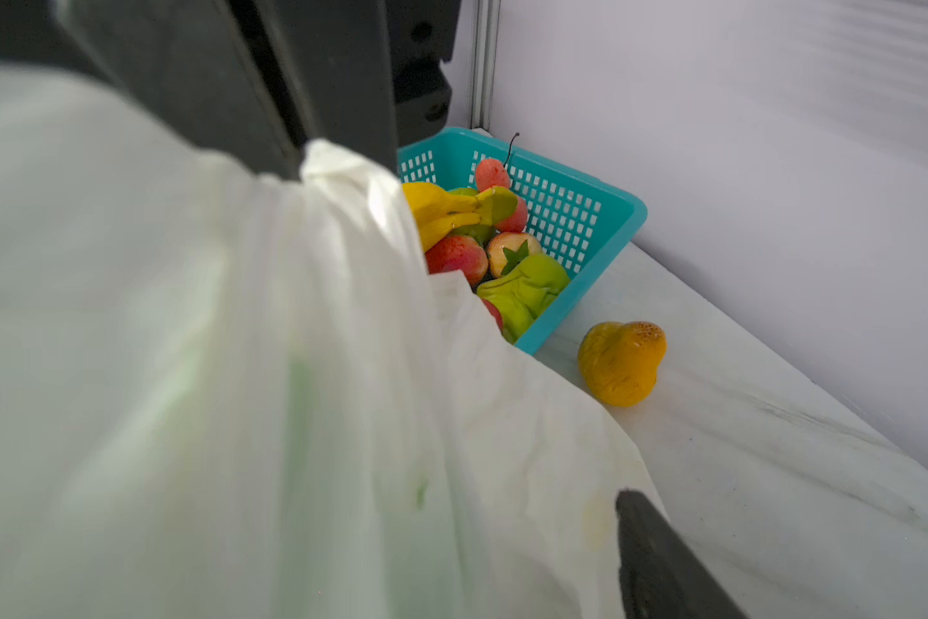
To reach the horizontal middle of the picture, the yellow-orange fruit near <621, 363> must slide left.
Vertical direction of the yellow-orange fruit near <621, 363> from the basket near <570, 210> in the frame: down
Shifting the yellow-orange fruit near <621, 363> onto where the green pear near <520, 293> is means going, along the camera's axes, 0.074 m left, 0.049 m up and 0.053 m forward.
